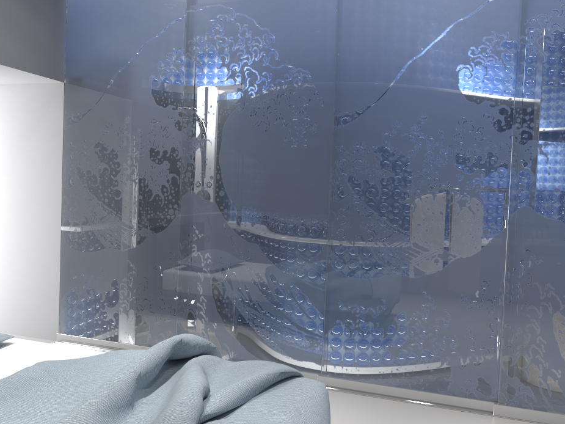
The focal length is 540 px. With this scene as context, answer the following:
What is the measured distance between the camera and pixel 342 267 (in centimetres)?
343

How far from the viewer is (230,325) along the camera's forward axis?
3707 millimetres

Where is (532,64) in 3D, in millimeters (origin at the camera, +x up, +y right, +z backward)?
(823, 1394, -3028)

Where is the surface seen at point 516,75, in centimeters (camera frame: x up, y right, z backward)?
(77, 132, -305)

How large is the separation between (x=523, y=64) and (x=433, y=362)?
1.80 meters

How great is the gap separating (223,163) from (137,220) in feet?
2.63

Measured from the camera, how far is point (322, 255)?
11.4 feet

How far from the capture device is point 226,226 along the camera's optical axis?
145 inches

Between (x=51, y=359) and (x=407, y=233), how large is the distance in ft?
6.79

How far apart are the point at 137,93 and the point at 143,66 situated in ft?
0.63

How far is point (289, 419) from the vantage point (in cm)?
196

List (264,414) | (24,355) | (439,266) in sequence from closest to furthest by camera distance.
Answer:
1. (264,414)
2. (24,355)
3. (439,266)

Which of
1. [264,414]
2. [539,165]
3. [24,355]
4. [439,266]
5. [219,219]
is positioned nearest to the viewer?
[264,414]

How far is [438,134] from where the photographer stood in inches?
127

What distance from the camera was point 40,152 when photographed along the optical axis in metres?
4.19

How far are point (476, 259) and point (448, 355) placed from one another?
0.60 metres

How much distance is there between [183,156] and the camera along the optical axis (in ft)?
12.3

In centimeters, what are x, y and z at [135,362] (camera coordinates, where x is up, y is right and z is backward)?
(-58, -57, -210)

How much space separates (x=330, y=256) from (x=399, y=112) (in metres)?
0.99

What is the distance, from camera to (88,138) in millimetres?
4024

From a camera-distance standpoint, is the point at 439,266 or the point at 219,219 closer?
the point at 439,266

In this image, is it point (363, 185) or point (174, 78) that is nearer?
point (363, 185)

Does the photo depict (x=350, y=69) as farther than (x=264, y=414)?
Yes
